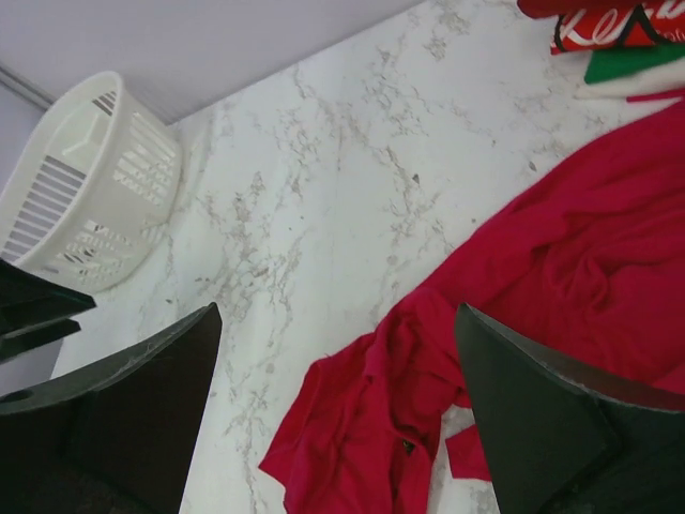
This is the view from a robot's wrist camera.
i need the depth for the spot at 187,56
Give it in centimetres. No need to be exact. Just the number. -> 75
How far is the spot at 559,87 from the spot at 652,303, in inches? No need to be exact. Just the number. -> 10
